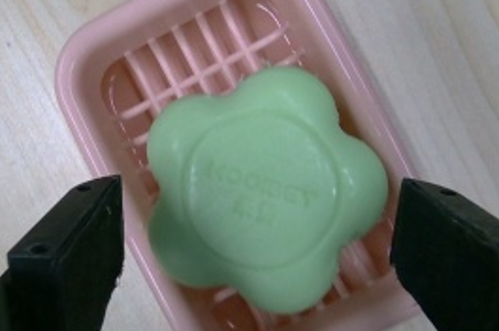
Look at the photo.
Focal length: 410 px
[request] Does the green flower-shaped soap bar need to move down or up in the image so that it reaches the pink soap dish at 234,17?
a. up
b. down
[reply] a
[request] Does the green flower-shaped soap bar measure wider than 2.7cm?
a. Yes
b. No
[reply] a
